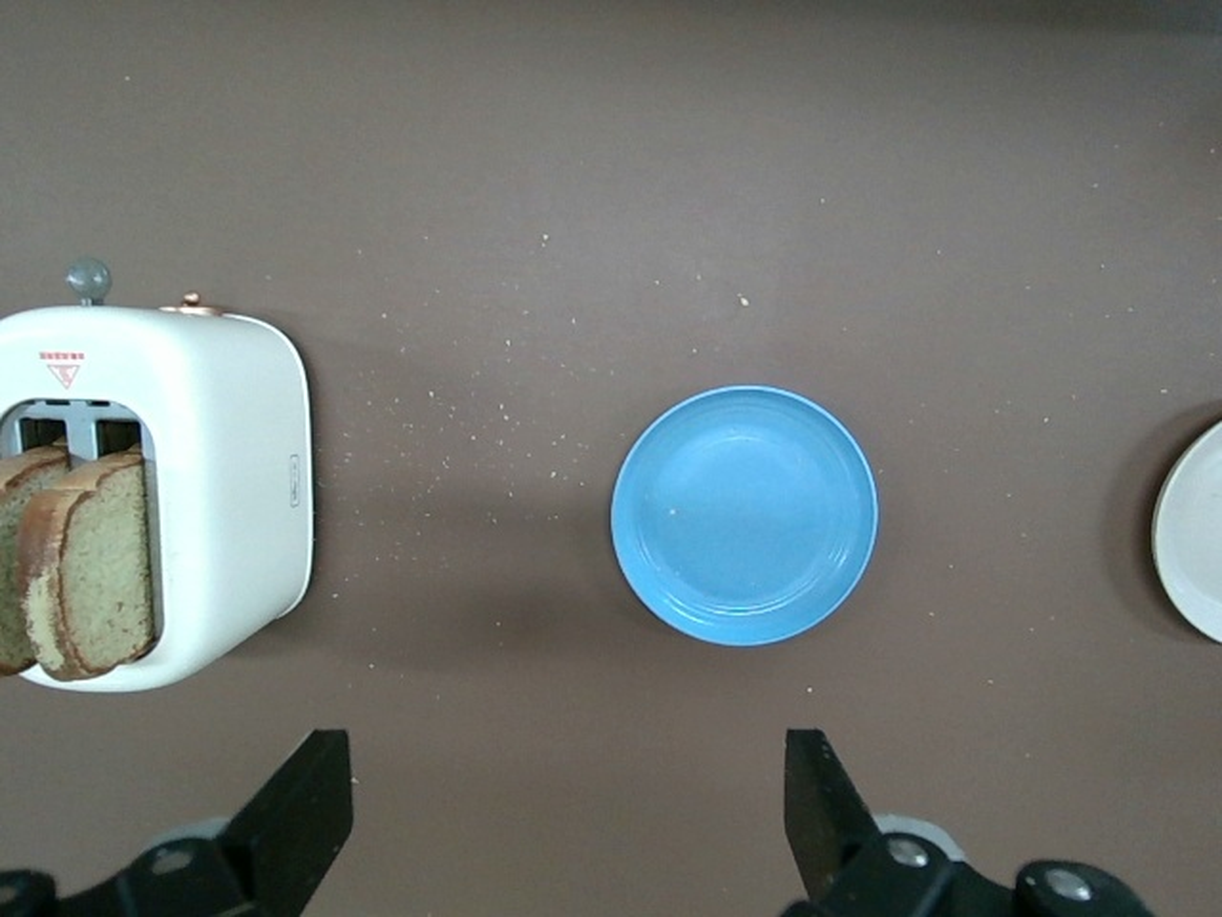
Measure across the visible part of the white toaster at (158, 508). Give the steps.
Physical size ≈ 21.3 cm
Edge pixels: (149, 311), (166, 683)
Size in the image = sqrt((166 - 149)^2 + (683 - 311)^2) = 372 px
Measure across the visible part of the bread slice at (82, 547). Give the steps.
Physical size ≈ 10.4 cm
Edge pixels: (77, 468), (91, 676)
Size in the image = sqrt((91 - 77)^2 + (676 - 468)^2) = 208 px
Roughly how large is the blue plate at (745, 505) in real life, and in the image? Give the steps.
Physical size ≈ 19.9 cm
Edge pixels: (611, 515), (877, 515)
Size in the image = 877 - 611 = 266 px
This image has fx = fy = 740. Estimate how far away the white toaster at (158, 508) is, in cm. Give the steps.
Depth = focal length * physical size / size in the image = 740 * 21.3 / 372 = 42.4 cm
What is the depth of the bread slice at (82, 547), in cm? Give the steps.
Depth = focal length * physical size / size in the image = 740 * 10.4 / 208 = 37.0 cm
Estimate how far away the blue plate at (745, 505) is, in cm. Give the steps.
Depth = focal length * physical size / size in the image = 740 * 19.9 / 266 = 55.4 cm
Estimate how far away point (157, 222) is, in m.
0.544
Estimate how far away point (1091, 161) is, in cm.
53.7
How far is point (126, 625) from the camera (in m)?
0.398
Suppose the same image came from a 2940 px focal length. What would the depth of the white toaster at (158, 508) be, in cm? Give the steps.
Depth = focal length * physical size / size in the image = 2940 * 21.3 / 372 = 168.3 cm
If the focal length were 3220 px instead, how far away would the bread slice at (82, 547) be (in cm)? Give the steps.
Depth = focal length * physical size / size in the image = 3220 * 10.4 / 208 = 161.0 cm
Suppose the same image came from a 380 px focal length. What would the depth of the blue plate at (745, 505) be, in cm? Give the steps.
Depth = focal length * physical size / size in the image = 380 * 19.9 / 266 = 28.4 cm
